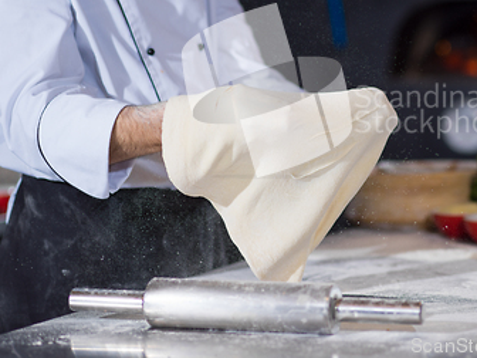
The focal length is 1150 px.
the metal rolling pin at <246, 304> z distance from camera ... 5.1 ft
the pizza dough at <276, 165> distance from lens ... 5.4 ft
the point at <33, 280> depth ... 6.2 ft
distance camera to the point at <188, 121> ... 5.3 ft
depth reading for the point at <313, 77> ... 6.0 ft
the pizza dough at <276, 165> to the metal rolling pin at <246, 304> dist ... 0.7 ft
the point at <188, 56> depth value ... 6.4 ft
